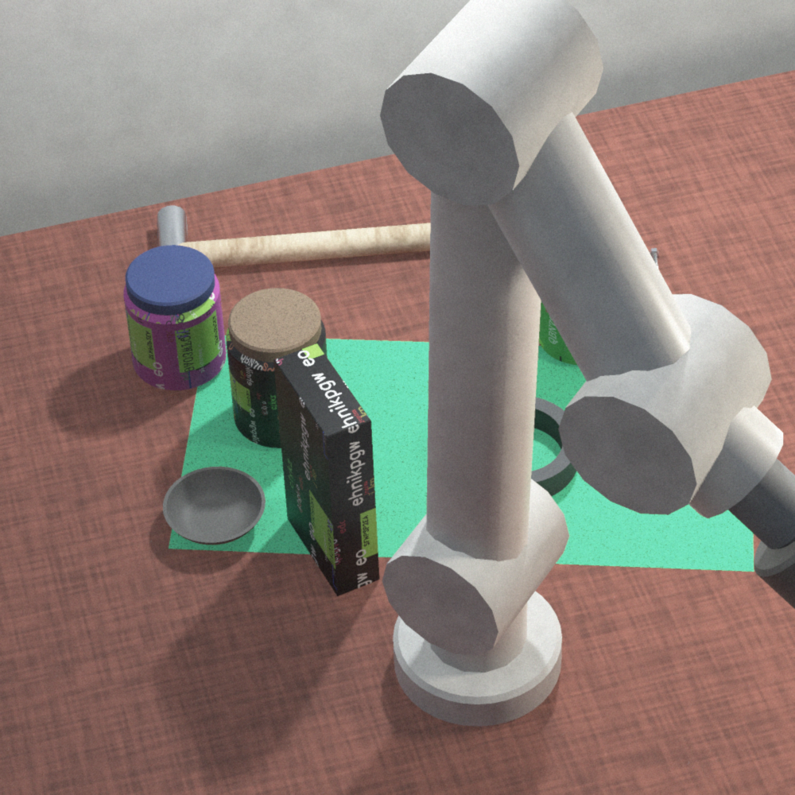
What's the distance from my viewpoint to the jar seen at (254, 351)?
The depth is 2.21 metres.

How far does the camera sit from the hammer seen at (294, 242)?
Looks like 2.43 metres.

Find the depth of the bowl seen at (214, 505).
The bowl seen at (214, 505) sits about 2.24 metres away.

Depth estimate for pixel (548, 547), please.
About 2.02 metres from the camera.

